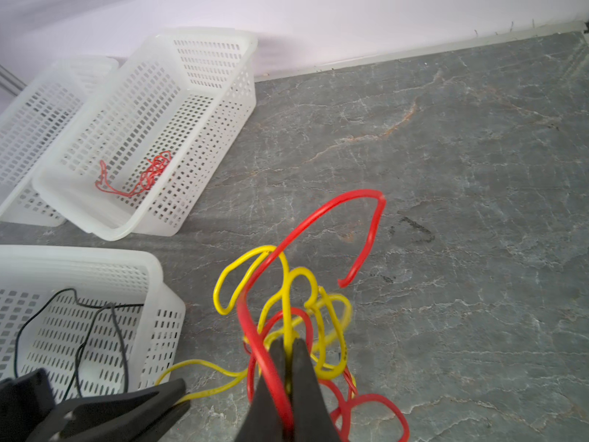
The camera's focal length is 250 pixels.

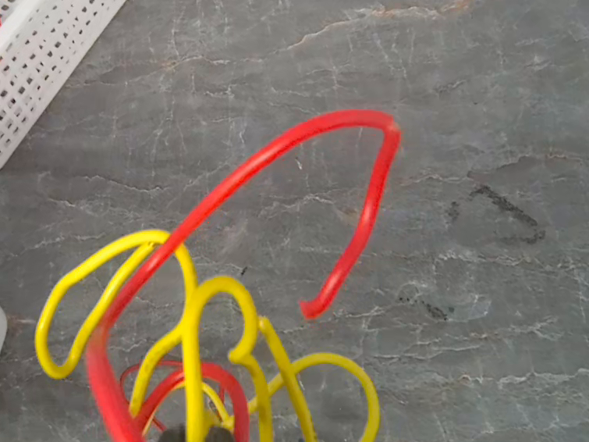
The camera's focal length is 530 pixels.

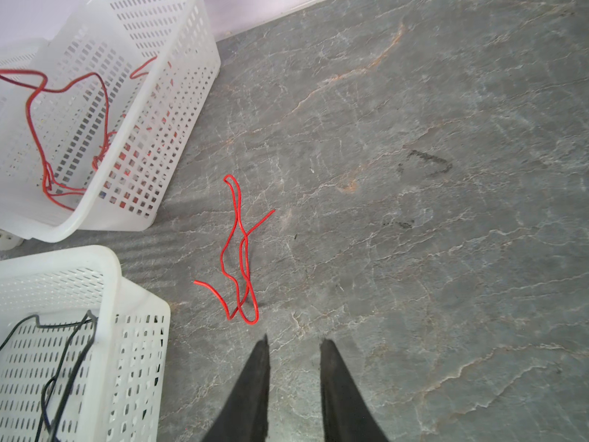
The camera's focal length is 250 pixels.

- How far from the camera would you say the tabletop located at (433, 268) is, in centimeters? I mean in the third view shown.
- 21.9 centimeters.
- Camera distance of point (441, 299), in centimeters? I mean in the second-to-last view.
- 31.7 centimeters.
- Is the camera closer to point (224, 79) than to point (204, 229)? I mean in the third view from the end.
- Nope.
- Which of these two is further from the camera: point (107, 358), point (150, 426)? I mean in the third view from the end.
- Point (107, 358).
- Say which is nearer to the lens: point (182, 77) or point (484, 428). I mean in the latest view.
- Point (484, 428).
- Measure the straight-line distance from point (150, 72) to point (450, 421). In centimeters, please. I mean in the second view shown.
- 28.8 centimeters.
